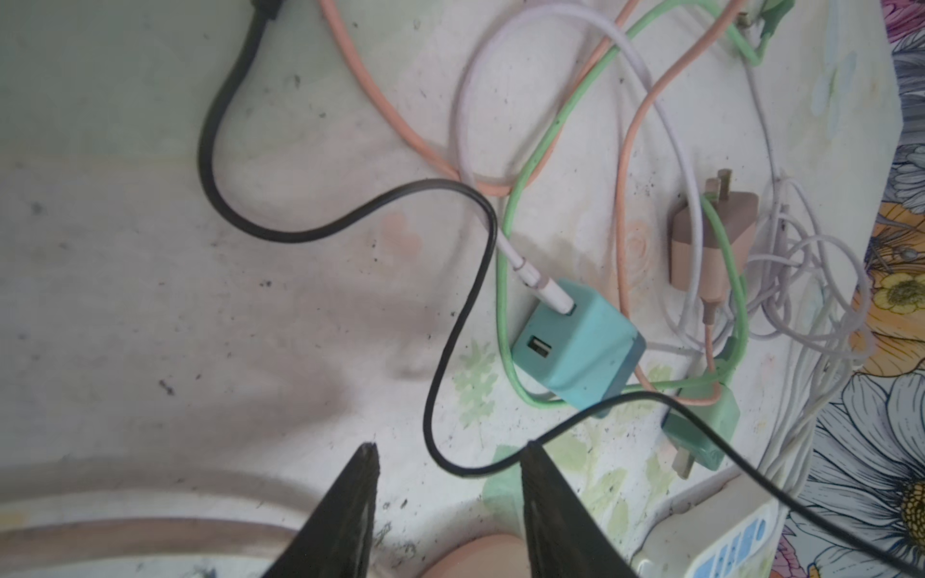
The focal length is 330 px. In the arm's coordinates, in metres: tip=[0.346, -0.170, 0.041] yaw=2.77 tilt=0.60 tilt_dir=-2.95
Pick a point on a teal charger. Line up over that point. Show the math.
Teal charger: at (579, 352)
Spot straight below the gripper: (406, 413)
Offset right in the image ≈ 0.060 m
Offset up in the image ≈ 0.019 m
Image right, in the arm's axes = (cos(yaw), sin(yaw)) = (cos(2.77), sin(2.77)) = (-0.932, 0.363)
Image up, in the arm's axes = (-sin(yaw), cos(yaw)) = (-0.363, -0.932)
Move = offset right · image right + offset up · image up = 0.060 · (-0.932, 0.363) + 0.019 · (-0.363, -0.932) = (-0.063, 0.004) m
Goal = tip + move = (0.346, -0.170) + (-0.063, 0.004) = (0.283, -0.166) m
Distance to move = √((-0.063)² + 0.004²) = 0.063 m
Lined up to begin with (within 0.02 m)? 0.063 ≥ 0.02, so no
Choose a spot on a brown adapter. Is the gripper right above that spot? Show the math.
Brown adapter: at (737, 205)
Spot straight below the gripper: (406, 413)
Offset right in the image ≈ 0.178 m
Offset up in the image ≈ 0.073 m
Image right, in the arm's axes = (cos(yaw), sin(yaw)) = (cos(2.77), sin(2.77)) = (-0.932, 0.363)
Image up, in the arm's axes = (-sin(yaw), cos(yaw)) = (-0.363, -0.932)
Move = offset right · image right + offset up · image up = 0.178 · (-0.932, 0.363) + 0.073 · (-0.363, -0.932) = (-0.192, -0.003) m
Goal = tip + move = (0.346, -0.170) + (-0.192, -0.003) = (0.154, -0.173) m
Distance to move = √((-0.192)² + (-0.003)²) = 0.192 m
Lined up (within 0.02 m)? 0.192 ≥ 0.02, so no
